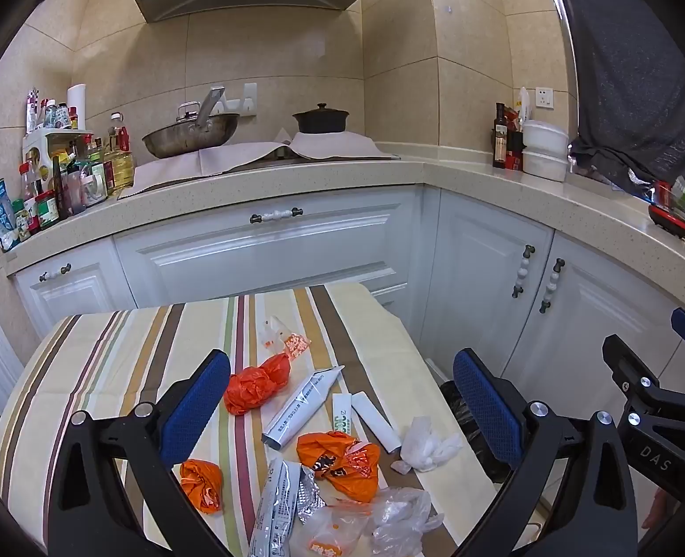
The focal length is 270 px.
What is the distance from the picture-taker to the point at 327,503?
7.40 inches

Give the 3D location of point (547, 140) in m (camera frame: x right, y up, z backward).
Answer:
(0.666, 0.447, -0.611)

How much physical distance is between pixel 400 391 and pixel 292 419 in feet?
0.44

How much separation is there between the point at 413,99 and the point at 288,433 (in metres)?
1.01

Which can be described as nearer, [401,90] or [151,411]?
[151,411]

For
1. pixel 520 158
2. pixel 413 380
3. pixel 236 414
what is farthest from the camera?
pixel 520 158

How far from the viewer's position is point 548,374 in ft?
1.48

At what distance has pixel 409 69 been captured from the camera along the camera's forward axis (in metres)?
0.74

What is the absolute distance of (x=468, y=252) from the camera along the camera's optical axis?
0.64m

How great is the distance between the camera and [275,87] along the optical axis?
2.940 ft

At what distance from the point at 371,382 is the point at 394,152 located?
35.79 inches

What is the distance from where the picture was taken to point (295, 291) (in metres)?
0.52

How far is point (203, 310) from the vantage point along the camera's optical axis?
1.525 ft

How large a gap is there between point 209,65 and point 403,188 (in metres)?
0.92

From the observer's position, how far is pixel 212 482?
178 mm

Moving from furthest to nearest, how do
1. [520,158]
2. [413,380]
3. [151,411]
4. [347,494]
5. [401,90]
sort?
[401,90]
[520,158]
[413,380]
[347,494]
[151,411]

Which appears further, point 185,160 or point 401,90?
point 401,90

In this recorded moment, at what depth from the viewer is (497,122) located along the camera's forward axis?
70.6 cm

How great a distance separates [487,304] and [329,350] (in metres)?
0.45

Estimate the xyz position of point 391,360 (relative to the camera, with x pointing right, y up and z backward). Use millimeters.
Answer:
(66, -112, -355)

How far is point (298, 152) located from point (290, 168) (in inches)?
3.03

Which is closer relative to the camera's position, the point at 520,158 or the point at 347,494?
the point at 347,494

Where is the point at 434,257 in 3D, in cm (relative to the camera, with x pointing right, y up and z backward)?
(27.1, 6.3, -77.1)
